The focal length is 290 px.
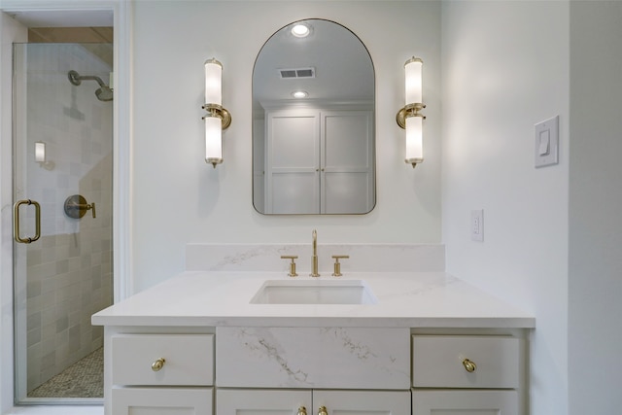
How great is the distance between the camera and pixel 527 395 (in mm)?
813

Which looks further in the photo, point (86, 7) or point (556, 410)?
point (86, 7)

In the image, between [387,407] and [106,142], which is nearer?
[387,407]

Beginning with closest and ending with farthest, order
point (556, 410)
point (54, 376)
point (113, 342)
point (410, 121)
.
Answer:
point (556, 410) < point (113, 342) < point (410, 121) < point (54, 376)

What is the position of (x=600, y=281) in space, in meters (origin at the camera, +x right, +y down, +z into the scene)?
(0.66, 0.17, 0.67)

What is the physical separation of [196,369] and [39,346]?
144 cm

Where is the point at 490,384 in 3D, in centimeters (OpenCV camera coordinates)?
(50, 49, 81)

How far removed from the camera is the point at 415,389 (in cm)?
82

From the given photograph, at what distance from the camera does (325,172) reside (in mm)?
1398

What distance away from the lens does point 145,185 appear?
1.42 m

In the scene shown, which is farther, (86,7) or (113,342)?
(86,7)

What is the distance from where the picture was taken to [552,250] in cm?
72

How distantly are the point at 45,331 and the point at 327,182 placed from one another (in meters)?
1.79

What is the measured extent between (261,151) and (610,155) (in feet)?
3.92

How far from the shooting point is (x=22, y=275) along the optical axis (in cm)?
155

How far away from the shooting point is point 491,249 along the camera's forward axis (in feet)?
3.30

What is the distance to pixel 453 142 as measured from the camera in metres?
1.30

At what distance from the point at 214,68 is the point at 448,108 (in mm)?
1090

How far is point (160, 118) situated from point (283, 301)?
1.05 m

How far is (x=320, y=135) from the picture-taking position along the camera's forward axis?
1385mm

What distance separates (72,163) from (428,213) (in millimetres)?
1970

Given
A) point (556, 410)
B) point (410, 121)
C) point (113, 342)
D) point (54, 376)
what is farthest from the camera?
point (54, 376)

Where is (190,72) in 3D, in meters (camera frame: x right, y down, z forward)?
(-0.58, -0.66, 1.43)
